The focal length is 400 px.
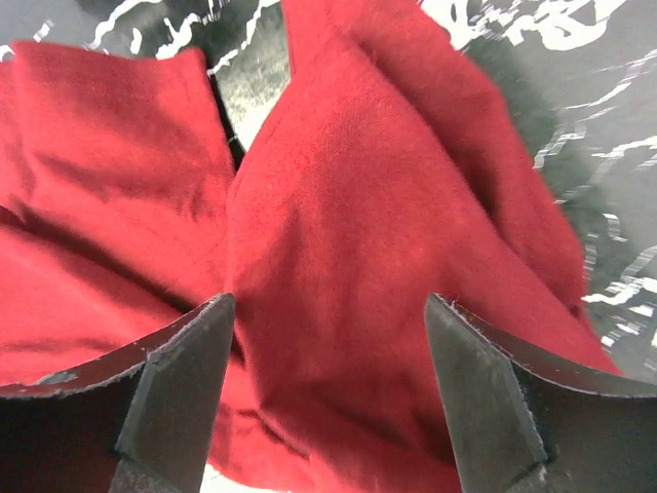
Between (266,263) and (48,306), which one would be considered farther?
(48,306)

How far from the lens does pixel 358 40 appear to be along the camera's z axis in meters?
0.179

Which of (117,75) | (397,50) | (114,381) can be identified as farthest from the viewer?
(117,75)

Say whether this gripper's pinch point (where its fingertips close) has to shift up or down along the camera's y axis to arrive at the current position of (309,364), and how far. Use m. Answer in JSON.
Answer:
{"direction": "down", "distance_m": 0.025}

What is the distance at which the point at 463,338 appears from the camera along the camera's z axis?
10.7cm

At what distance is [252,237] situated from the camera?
0.511 feet

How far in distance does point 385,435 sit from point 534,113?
0.492 ft

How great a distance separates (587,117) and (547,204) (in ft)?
0.142

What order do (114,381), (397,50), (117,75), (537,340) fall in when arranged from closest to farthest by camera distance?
(114,381) < (537,340) < (397,50) < (117,75)

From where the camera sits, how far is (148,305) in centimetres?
19.9

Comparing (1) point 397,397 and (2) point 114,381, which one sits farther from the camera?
(1) point 397,397

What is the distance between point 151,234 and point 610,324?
22.4 centimetres

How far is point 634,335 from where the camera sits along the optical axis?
184mm

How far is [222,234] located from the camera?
7.55 inches

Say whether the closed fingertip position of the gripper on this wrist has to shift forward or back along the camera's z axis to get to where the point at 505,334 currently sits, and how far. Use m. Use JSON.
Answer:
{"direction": "back", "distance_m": 0.046}

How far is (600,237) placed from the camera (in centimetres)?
18.0

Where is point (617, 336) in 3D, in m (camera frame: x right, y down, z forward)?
(0.133, 0.040, 0.186)

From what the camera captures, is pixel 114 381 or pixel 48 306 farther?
pixel 48 306

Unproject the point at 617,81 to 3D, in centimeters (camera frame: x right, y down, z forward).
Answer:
(12.0, -7.1, 16.7)

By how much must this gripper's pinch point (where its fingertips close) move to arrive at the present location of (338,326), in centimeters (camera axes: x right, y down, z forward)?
(0.4, 1.0, 1.0)

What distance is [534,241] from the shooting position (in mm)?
164

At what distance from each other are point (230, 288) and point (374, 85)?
9.6 cm

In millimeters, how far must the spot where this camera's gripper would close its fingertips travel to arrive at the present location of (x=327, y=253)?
19

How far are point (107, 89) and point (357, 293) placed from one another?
168 millimetres

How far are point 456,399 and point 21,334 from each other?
0.803 ft

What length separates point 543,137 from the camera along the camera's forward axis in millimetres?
178

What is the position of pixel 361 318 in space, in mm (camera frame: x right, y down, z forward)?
(12, 27, 160)
